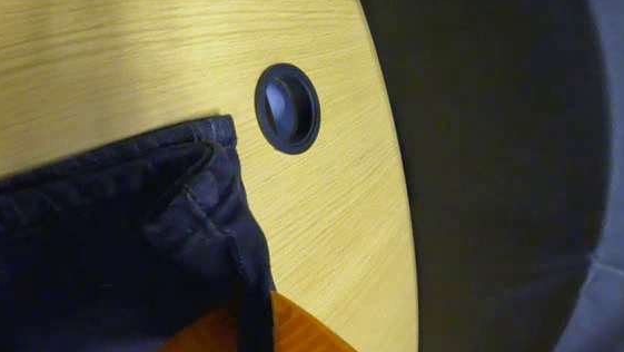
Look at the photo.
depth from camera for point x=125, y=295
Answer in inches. 4.6 in.
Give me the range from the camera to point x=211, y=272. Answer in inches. 5.6 in.
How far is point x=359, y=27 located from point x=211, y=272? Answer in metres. 0.255 m.
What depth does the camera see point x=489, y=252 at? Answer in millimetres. 281 mm.
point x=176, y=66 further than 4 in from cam Yes.
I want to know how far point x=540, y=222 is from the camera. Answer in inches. 9.3 in.
